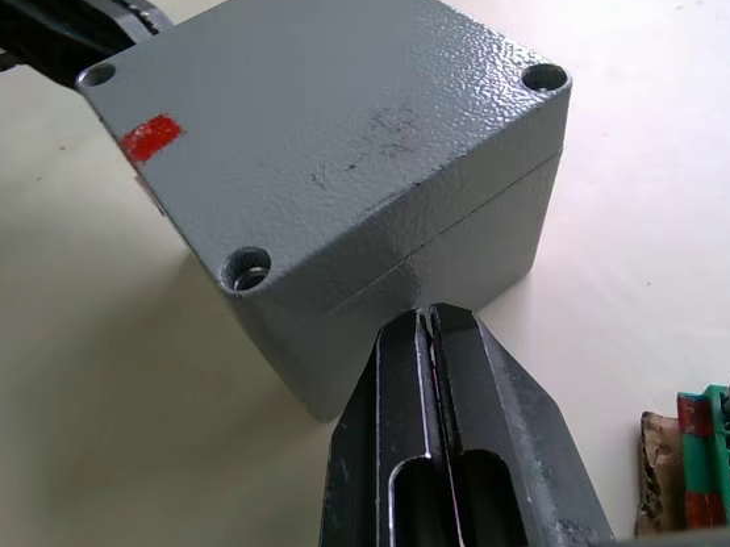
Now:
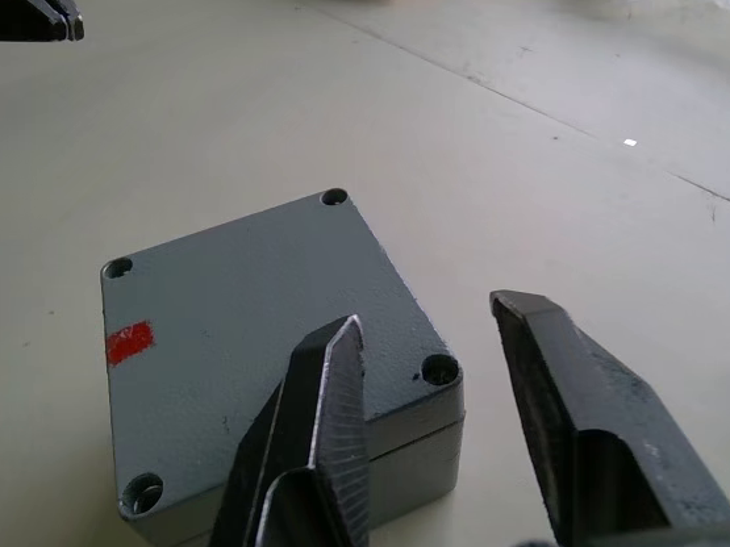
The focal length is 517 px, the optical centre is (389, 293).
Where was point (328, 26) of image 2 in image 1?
out of view
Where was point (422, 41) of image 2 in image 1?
out of view
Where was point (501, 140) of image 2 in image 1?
out of view
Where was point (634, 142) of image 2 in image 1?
out of view
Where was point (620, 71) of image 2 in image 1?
out of view
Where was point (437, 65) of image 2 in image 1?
out of view
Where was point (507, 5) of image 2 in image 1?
out of view
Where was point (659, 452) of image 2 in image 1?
on the gripper
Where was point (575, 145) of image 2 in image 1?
out of view
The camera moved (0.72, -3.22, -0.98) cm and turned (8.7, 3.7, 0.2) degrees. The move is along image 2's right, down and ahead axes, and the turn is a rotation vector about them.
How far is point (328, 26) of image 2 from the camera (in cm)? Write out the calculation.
Match in image 1: out of view, so can't triangulate
Depth ≈ 34.2 cm
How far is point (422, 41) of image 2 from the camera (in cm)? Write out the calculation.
Match in image 1: out of view, so can't triangulate
Depth ≈ 32.2 cm
